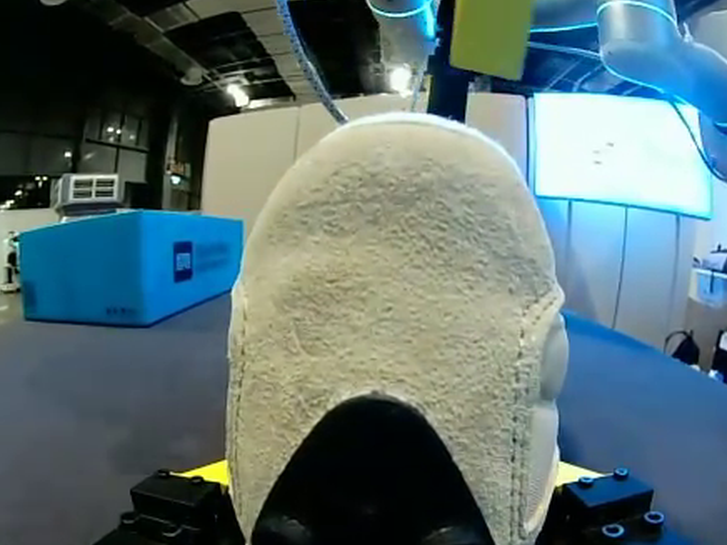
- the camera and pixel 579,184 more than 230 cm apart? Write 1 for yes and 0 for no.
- 0
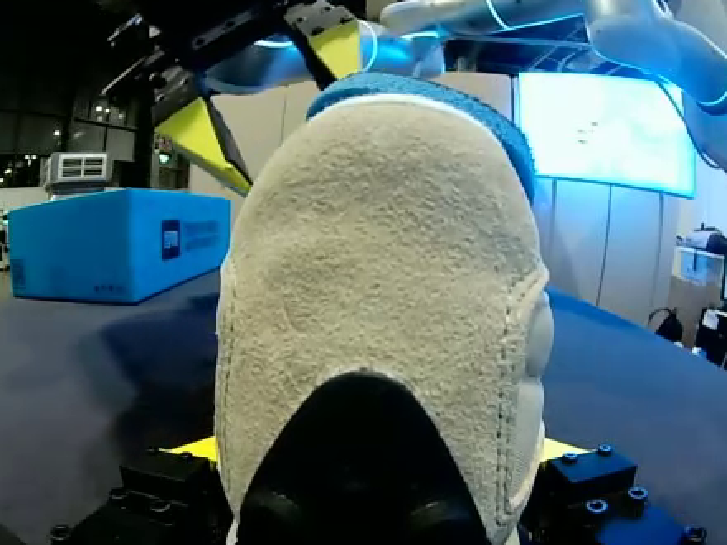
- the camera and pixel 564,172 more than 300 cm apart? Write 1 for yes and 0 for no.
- 0
